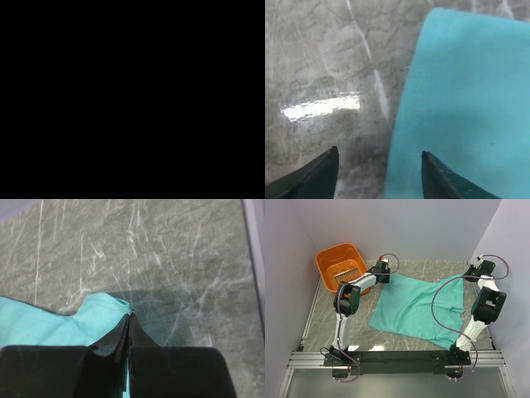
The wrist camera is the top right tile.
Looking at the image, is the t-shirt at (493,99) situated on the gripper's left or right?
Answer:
Right.
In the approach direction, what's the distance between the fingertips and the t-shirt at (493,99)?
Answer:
3.9 centimetres.
